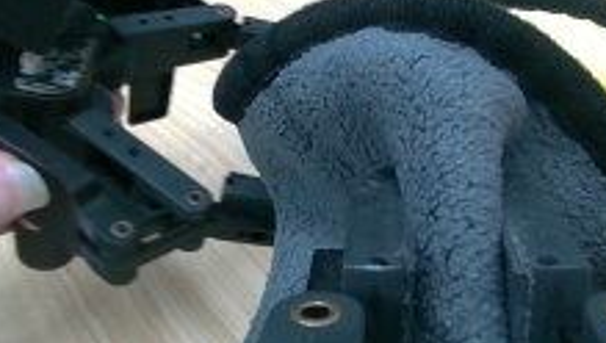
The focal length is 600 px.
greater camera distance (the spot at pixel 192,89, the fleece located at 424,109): The spot at pixel 192,89.
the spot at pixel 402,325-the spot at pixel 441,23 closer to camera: The spot at pixel 402,325.
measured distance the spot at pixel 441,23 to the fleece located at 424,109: 0.6 inches.
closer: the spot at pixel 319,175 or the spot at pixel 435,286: The spot at pixel 435,286.
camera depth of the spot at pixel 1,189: 6.9 inches.
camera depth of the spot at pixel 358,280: 2.9 inches.
